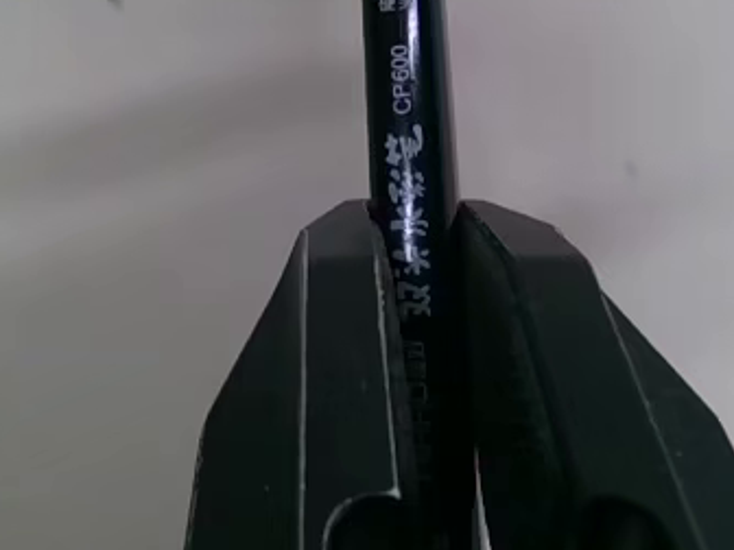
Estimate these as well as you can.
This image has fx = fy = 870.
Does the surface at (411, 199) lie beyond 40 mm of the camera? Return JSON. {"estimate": true}
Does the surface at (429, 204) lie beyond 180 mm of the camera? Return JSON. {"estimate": false}
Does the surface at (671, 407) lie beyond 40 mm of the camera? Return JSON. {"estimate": true}
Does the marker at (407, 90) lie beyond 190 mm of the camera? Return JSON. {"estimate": false}
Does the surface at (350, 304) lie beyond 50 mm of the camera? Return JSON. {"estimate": true}
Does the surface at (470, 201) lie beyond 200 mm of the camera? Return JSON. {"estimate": false}
